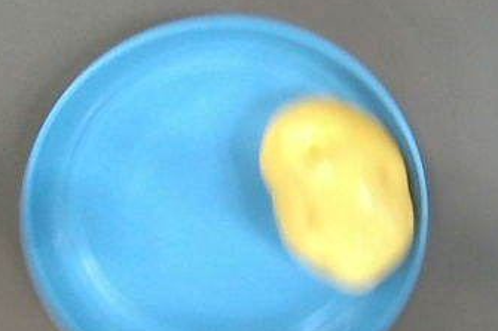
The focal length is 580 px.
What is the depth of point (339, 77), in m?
0.278
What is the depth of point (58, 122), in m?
0.275
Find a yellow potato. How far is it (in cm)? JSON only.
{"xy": [333, 169], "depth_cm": 25.2}
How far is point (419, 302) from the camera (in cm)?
32.6
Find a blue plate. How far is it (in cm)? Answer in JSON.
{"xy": [161, 266], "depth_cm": 30.5}
